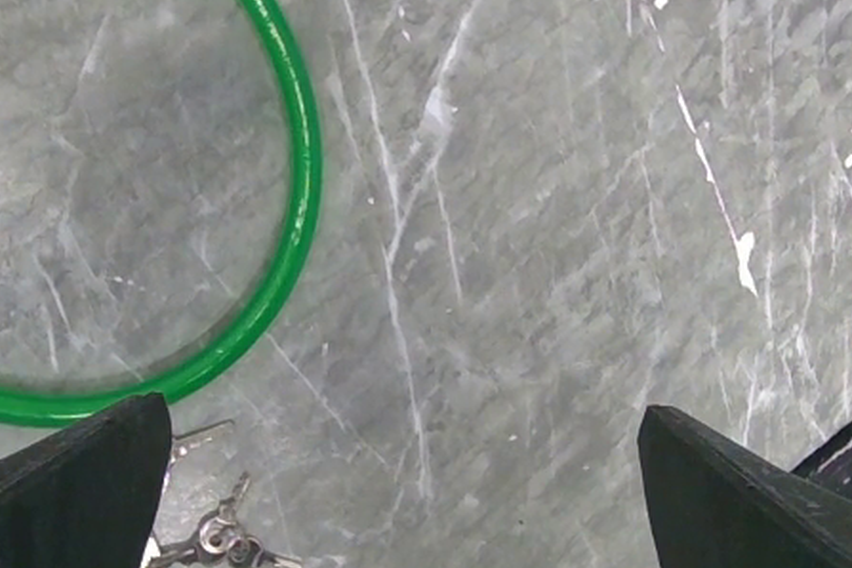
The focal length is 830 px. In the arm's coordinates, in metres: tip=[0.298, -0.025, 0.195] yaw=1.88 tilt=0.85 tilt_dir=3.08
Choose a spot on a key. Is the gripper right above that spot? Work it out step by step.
Key: pixel (250, 557)
Where the gripper would land: (247, 320)
Offset right in the picture ~ 0.001 m
Offset up in the picture ~ -0.099 m
Picture right, in the arm's axes = (cos(yaw), sin(yaw)) = (cos(1.88), sin(1.88)) = (-0.304, 0.953)
Picture up, in the arm's axes = (-sin(yaw), cos(yaw)) = (-0.953, -0.304)
Move = offset right * picture right + offset up * picture up = 0.001 * (-0.304, 0.953) + (-0.099) * (-0.953, -0.304) = (0.094, 0.031) m
Goal = tip + move = (0.298, -0.025) + (0.094, 0.031) = (0.392, 0.006) m
Length of the move = sqrt(0.094**2 + 0.031**2) = 0.099 m
Lined up (within 0.02 m)? 0.099 >= 0.02, so no
